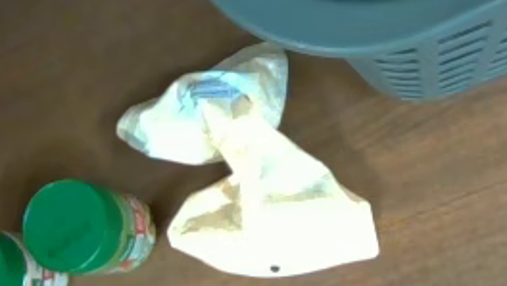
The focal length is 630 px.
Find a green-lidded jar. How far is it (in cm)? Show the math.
Position in the image: (89, 231)
Endpoints: (24, 227), (152, 227)
Apparent size = 152 - 24 = 128 px
Actual size ≈ 9.2 cm
Distance from the camera = focal length · actual size / apparent size = 630 · 9.2 / 128 = 45.3 cm
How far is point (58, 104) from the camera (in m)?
0.545
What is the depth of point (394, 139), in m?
0.478
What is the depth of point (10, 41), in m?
0.564
